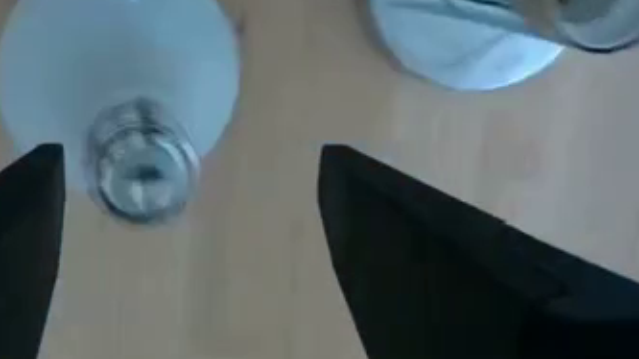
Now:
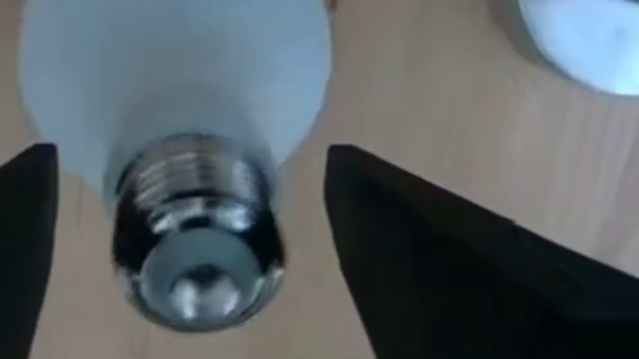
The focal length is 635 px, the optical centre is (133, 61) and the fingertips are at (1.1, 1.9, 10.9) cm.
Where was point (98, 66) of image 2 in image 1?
[58, 73]
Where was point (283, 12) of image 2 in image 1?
[199, 31]
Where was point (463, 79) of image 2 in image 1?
[346, 85]
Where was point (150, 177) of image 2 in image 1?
[106, 128]
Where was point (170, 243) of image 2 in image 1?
[122, 160]
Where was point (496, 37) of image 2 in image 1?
[368, 51]
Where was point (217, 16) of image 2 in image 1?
[146, 31]
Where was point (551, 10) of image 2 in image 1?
[403, 26]
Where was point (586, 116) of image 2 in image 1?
[443, 109]
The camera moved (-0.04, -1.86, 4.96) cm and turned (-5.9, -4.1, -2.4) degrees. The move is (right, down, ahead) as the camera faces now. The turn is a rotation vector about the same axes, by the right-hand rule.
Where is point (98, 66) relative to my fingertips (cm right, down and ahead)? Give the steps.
In image 1: (58, 73)
Lens distortion: small
Without the rotation = (58, 73) rotated by (5.9, 4.1, 2.4) degrees = (105, 5)
Parallax in y = 5 − 66 = -61 px
Pixels from centre = 5 − 61 = -56 px
Depth = (focal length × move down − pixels from centre × move ahead) ÷ parallax = (635 × (-1.86) − (-56) × 4.96) ÷ (-61) = (-1181.1 − (-277.76)) ÷ (-61) = -903.34 ÷ (-61) = 14.8 cm
Right of the camera = (x − centre x) × depth ÷ focal length = (98 − 133) × 14.8 ÷ 635 = -0.8 cm
Down from the camera = (y − centre y) × depth ÷ focal length = (66 − 61) × 14.8 ÷ 635 = 0.1 cm
From the fingertips = (right, down, depth) − fingertips = (-0.8, 0.1, 14.8) − (1.1, 1.9, 10.9) = (-1.9, -1.8, 3.9) cm
Between the fingers? no
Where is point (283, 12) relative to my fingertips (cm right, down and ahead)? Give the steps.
In image 1: (199, 31)
Lens distortion: small
Without the rotation = (199, 31) rotated by (5.9, 4.1, 2.4) degrees = (249, -32)
Parallax in y = -32 − 12 = -44 px
Pixels from centre = -32 − 61 = -93 px
Depth = (focal length × move down − pixels from centre × move ahead) ÷ parallax = (635 × (-1.86) − (-93) × 4.96) ÷ (-44) = (-1181.1 − (-461.28)) ÷ (-44) = -719.82 ÷ (-44) = 16.4 cm
Right of the camera = (x − centre x) × depth ÷ focal length = (283 − 133) × 16.4 ÷ 635 = 3.9 cm
Down from the camera = (y − centre y) × depth ÷ focal length = (12 − 61) × 16.4 ÷ 635 = -1.3 cm
From the fingertips = (right, down, depth) − fingertips = (3.9, -1.3, 16.4) − (1.1, 1.9, 10.9) = (2.8, -3.2, 5.5) cm
Between the fingers? no
